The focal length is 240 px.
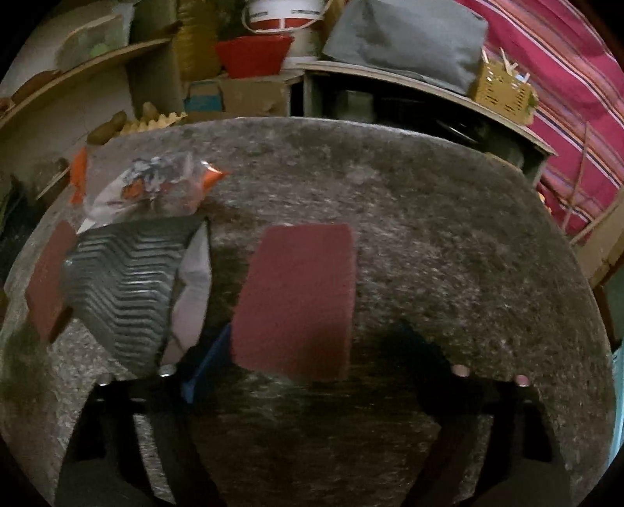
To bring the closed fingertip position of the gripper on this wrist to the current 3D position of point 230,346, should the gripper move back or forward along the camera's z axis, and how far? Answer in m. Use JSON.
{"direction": "back", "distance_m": 0.028}

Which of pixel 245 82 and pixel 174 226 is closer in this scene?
pixel 174 226

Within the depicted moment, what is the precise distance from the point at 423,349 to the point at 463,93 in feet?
2.365

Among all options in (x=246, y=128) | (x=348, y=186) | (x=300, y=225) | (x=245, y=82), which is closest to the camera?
(x=300, y=225)

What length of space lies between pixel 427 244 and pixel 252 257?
0.386 feet

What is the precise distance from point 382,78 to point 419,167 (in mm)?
416

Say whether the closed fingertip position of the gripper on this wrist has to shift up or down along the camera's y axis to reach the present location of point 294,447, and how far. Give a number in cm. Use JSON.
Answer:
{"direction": "down", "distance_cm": 4.5}

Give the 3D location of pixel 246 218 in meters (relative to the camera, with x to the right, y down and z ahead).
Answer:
(-0.047, -0.026, 0.164)

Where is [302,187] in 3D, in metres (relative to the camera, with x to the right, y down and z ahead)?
(-0.009, -0.055, 0.188)

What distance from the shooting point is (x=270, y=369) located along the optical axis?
101 millimetres

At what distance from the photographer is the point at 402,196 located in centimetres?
18.8

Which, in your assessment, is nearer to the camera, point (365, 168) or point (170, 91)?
point (365, 168)

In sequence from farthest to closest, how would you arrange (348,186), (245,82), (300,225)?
(245,82) > (348,186) > (300,225)

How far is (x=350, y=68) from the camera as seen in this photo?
458 millimetres

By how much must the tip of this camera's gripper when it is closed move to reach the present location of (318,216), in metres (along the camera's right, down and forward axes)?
(0.003, -0.065, 0.038)

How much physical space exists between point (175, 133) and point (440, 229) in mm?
325

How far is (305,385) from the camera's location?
0.321 feet

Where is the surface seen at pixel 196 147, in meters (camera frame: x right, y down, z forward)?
(-0.131, -0.123, 0.228)

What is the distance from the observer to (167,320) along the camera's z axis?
7.6cm

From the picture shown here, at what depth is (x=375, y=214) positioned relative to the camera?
17.2 centimetres

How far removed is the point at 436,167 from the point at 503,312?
17.3cm

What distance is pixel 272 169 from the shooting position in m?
0.203

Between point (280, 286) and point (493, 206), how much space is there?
0.732 feet

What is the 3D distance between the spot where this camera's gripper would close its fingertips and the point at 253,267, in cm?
4.6

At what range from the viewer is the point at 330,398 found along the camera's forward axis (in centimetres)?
9.4

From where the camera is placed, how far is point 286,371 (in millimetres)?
100

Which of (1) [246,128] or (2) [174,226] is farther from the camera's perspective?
(1) [246,128]
